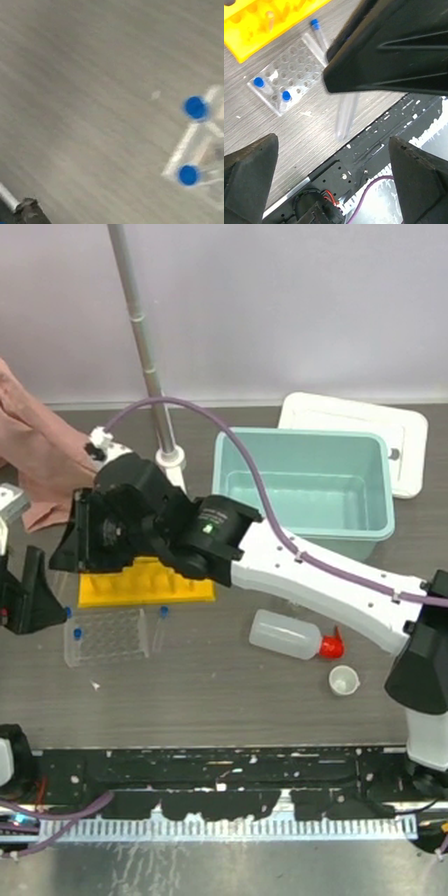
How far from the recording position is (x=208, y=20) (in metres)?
0.394

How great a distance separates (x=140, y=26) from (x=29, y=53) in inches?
4.74

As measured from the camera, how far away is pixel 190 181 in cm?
31.2

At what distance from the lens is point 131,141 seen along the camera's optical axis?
0.425m

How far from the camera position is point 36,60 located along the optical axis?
1.575ft

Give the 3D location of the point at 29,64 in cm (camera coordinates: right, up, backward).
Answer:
(-8.2, 4.7, -48.5)

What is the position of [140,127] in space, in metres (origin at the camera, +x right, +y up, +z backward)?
(0.022, -0.013, -0.421)

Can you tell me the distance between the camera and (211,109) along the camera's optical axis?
391mm

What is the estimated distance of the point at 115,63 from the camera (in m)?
0.435

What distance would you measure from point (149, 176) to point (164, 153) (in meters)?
0.023

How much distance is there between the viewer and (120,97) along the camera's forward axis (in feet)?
1.412

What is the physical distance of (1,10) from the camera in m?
0.506

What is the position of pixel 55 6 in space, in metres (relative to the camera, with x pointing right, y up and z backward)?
(-0.054, 0.100, -0.470)

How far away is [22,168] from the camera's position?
1.596 feet
